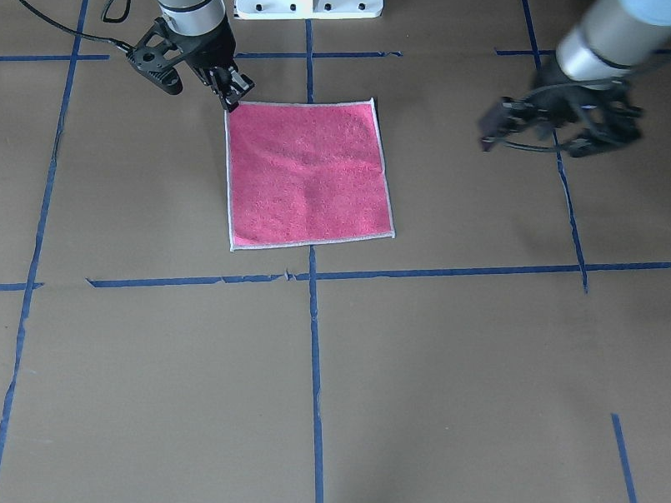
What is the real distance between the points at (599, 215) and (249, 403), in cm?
59.0
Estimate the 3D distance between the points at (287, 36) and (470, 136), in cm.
36.6
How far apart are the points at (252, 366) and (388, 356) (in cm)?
18.4
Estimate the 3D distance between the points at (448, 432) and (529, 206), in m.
0.36
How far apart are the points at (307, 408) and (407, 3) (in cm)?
72.4
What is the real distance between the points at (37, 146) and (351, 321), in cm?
56.4
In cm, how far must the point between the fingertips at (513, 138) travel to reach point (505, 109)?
11.8
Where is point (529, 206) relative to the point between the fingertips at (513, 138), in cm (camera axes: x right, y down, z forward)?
5.5, 9.4, 10.2
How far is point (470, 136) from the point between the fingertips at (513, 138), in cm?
15.8
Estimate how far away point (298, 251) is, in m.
0.85
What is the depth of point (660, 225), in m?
0.89
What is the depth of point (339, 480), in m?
0.72
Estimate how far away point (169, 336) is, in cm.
79.1
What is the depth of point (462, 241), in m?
0.87
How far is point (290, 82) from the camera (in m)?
0.97
